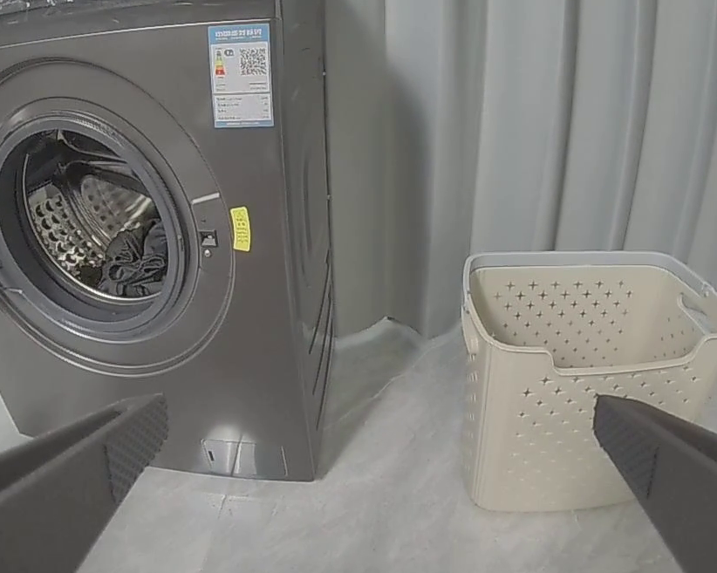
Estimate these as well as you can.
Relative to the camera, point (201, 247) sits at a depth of 21.5 inches.
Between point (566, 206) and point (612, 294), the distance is 10.7 inches.
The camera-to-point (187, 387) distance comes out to 26.0 inches.
